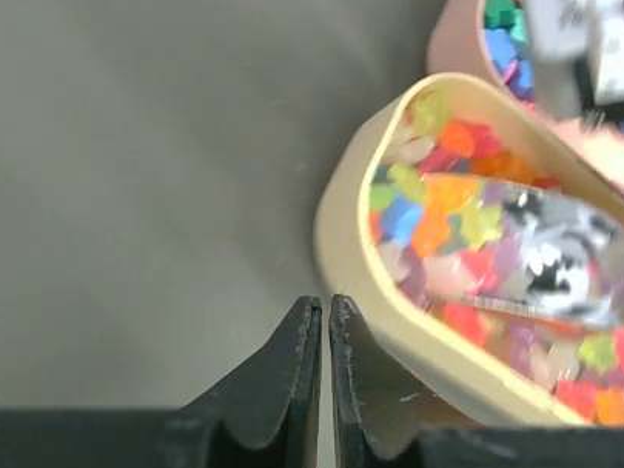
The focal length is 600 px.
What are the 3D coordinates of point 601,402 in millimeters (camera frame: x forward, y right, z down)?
(260, 127, 74)

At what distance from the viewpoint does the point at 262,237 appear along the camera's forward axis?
0.229 meters

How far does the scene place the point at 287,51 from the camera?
0.250 metres

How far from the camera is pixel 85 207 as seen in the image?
0.202 metres

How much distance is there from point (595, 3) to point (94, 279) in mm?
166

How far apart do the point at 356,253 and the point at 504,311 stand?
0.261 feet

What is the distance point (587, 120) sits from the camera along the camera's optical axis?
153mm

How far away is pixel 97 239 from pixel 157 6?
0.092 metres

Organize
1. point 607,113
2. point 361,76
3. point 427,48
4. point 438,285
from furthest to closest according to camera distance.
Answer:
point 427,48
point 361,76
point 438,285
point 607,113

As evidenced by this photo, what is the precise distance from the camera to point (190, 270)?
0.214m

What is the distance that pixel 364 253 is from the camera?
0.202 meters

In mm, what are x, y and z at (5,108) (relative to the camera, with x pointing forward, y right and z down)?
(197, -100, -41)

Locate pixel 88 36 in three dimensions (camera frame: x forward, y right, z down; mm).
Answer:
(214, -79, -70)

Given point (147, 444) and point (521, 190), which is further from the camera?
point (521, 190)

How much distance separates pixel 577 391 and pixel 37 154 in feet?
0.767

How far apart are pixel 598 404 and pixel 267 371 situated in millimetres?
216

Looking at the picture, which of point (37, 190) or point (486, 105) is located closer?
point (37, 190)

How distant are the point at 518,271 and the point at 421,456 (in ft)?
0.737

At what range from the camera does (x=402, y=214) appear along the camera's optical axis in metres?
0.238

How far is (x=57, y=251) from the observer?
0.196m

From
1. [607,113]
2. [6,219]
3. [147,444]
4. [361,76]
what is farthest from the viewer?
[361,76]

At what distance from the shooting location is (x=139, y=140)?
0.215m
